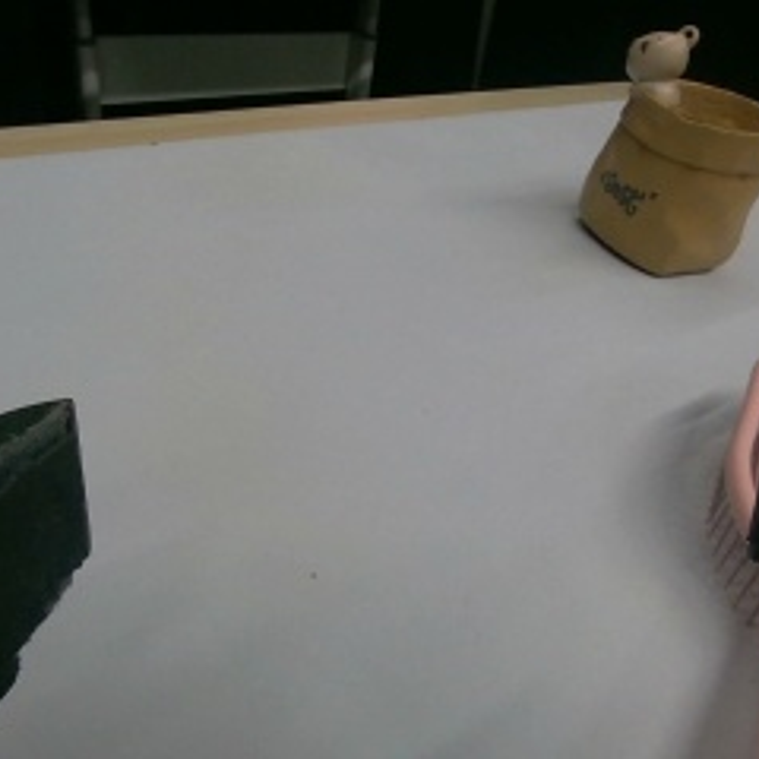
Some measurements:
The object referred to as the small tan pouch is roughly 10.6 cm long.
From the image, the width of the small tan pouch is estimated at 7.5 cm.
The depth of the small tan pouch is 31.6 cm.
